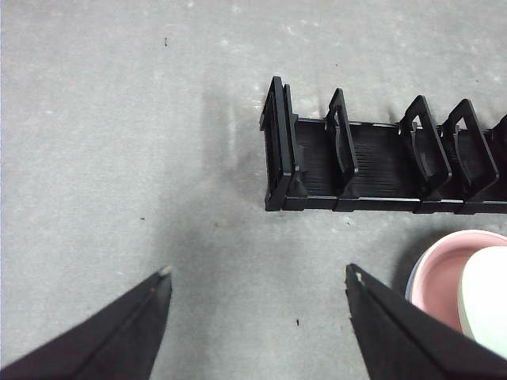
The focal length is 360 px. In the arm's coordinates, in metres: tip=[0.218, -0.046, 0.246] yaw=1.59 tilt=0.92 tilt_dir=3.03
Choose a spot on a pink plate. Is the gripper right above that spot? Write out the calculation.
Pink plate: pixel (451, 273)
Where the gripper would land: (218, 360)
Error right in the image ~ 0.237 m
Error up in the image ~ 0.084 m
Image right, in the arm's axes = (cos(yaw), sin(yaw)) = (cos(1.59), sin(1.59)) = (-0.019, 1.000)
Image up, in the arm's axes = (-sin(yaw), cos(yaw)) = (-1.000, -0.019)
Move = error right * image right + error up * image up = 0.237 * (-0.019, 1.000) + 0.084 * (-1.000, -0.019) = (-0.089, 0.235) m
Goal = tip + move = (0.218, -0.046) + (-0.089, 0.235) = (0.129, 0.189) m
Distance to move = sqrt((-0.089)**2 + 0.235**2) = 0.251 m
Lined up (within 0.02 m)? 0.251 >= 0.02, so no
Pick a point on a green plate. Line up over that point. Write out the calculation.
Green plate: pixel (488, 302)
Where the gripper would land: (218, 360)
Error right in the image ~ 0.237 m
Error up in the image ~ 0.045 m
Image right, in the arm's axes = (cos(yaw), sin(yaw)) = (cos(1.59), sin(1.59)) = (-0.019, 1.000)
Image up, in the arm's axes = (-sin(yaw), cos(yaw)) = (-1.000, -0.019)
Move = error right * image right + error up * image up = 0.237 * (-0.019, 1.000) + 0.045 * (-1.000, -0.019) = (-0.050, 0.236) m
Goal = tip + move = (0.218, -0.046) + (-0.050, 0.236) = (0.168, 0.190) m
Distance to move = sqrt((-0.050)**2 + 0.236**2) = 0.241 m
Lined up already (within 0.02 m)? 0.241 >= 0.02, so no
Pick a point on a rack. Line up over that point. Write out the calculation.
Rack: pixel (381, 161)
Where the gripper would land: (218, 360)
Error right in the image ~ 0.183 m
Error up in the image ~ 0.220 m
Image right, in the arm's axes = (cos(yaw), sin(yaw)) = (cos(1.59), sin(1.59)) = (-0.019, 1.000)
Image up, in the arm's axes = (-sin(yaw), cos(yaw)) = (-1.000, -0.019)
Move = error right * image right + error up * image up = 0.183 * (-0.019, 1.000) + 0.220 * (-1.000, -0.019) = (-0.223, 0.179) m
Goal = tip + move = (0.218, -0.046) + (-0.223, 0.179) = (-0.005, 0.133) m
Distance to move = sqrt((-0.223)**2 + 0.179**2) = 0.286 m
Lined up already (within 0.02 m)? 0.286 >= 0.02, so no
